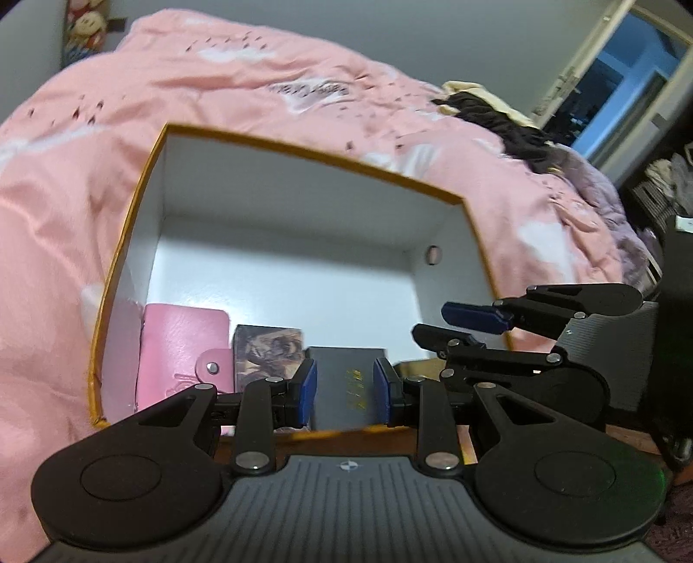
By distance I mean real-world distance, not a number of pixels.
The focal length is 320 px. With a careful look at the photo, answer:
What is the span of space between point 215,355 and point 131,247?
0.346 ft

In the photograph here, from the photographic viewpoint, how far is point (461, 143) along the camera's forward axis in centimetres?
44.8

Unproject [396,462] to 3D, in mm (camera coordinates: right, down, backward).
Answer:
(10, 37, -61)

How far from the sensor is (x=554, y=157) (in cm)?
78.1

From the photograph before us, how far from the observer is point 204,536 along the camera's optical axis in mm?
37

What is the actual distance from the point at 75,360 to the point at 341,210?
0.28 m

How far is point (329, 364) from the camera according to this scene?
0.26m

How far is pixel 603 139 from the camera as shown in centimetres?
230.1

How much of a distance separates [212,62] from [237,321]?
0.55 meters

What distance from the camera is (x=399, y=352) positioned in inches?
13.35

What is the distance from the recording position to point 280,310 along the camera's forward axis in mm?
301

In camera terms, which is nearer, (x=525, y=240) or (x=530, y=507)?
(x=530, y=507)

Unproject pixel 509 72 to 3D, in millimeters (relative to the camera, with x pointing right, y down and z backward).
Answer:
(1020, -1377, -1521)

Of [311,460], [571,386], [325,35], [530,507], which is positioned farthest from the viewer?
[325,35]

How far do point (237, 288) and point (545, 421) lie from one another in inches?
10.81

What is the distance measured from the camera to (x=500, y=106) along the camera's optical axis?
92.5 centimetres

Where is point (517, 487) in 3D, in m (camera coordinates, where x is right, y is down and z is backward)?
(0.033, 0.038, -0.047)

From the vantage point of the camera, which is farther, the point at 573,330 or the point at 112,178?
the point at 112,178

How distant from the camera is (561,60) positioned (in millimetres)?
1362

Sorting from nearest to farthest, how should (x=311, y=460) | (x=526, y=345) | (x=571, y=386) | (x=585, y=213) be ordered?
(x=311, y=460), (x=571, y=386), (x=526, y=345), (x=585, y=213)

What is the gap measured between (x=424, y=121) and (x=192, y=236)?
26.22 inches

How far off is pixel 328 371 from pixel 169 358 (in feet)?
0.42

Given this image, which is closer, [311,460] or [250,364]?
[311,460]
